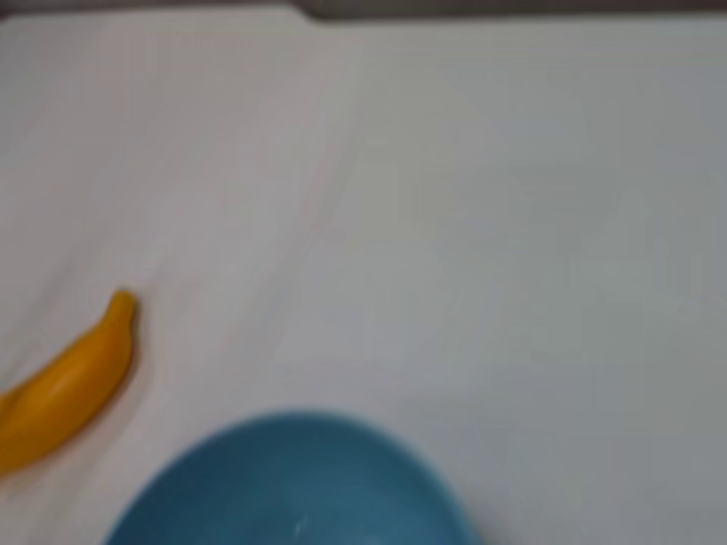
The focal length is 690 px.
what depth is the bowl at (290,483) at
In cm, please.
~27.6 cm
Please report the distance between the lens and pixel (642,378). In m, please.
~0.284 m
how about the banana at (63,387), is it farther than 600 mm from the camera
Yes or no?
No
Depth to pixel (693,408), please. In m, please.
~0.270 m
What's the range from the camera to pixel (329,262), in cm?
~37.8 cm
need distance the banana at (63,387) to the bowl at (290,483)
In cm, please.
~14.7 cm
